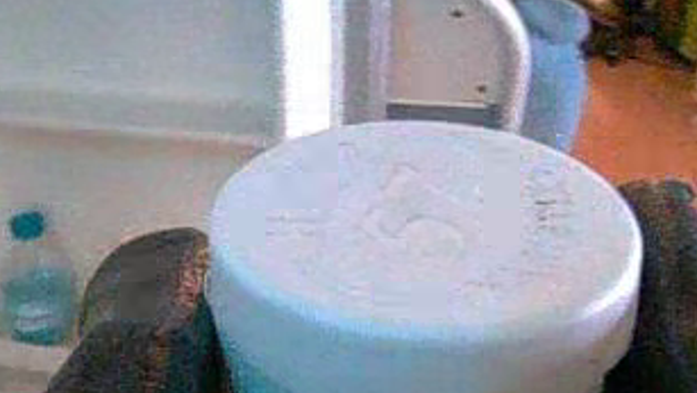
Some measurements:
If this photo were flipped left-to-right, would the small bottle located at column 37, row 278 appear to the left or right of the white cap located at column 421, row 285?
Answer: right
If you need the longer item, which of the white cap located at column 421, row 285 or the small bottle located at column 37, row 278 should you not choose?
Answer: the white cap
Is the small bottle located at column 37, row 278 more likely than the white cap located at column 421, row 285 to fit entirely within the robot hand?
Answer: no
If this photo were rotated 180 degrees, would the small bottle located at column 37, row 278 end up right of centre?
Answer: yes
If the white cap located at column 421, row 285 were put where the small bottle located at column 37, row 278 is and the small bottle located at column 37, row 278 where the white cap located at column 421, row 285 is, would the small bottle located at column 37, row 278 be moving toward the camera?
Answer: yes
